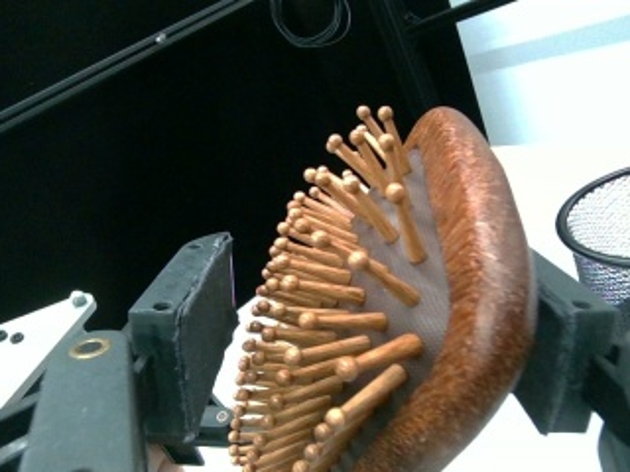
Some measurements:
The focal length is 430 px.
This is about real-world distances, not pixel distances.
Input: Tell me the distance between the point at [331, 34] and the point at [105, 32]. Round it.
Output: 0.7 m
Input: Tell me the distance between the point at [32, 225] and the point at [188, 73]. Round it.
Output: 0.6 m
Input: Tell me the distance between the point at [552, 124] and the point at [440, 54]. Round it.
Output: 0.5 m
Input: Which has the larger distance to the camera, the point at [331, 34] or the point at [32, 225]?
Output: The point at [331, 34]
